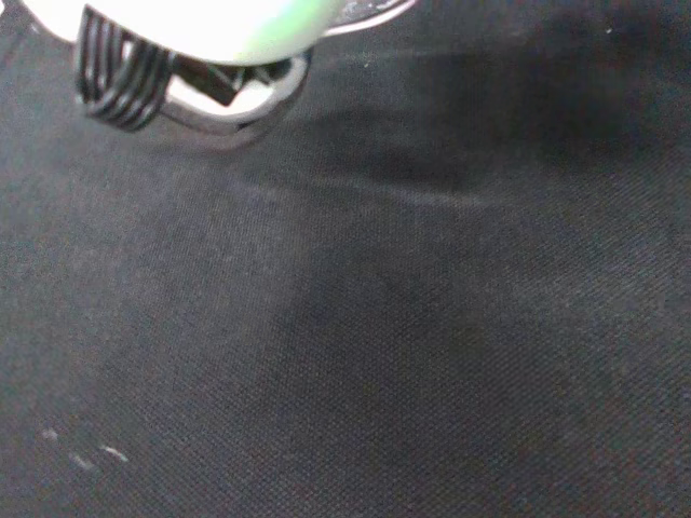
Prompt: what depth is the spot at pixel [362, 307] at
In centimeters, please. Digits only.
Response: 12.7

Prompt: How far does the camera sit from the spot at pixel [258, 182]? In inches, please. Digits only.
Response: 6.1

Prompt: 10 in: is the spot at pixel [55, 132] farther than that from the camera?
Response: no

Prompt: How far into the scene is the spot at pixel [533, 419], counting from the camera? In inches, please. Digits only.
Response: 4.2

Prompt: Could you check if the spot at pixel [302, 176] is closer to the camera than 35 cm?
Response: yes

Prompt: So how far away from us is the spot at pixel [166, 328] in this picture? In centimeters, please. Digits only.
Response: 13.6

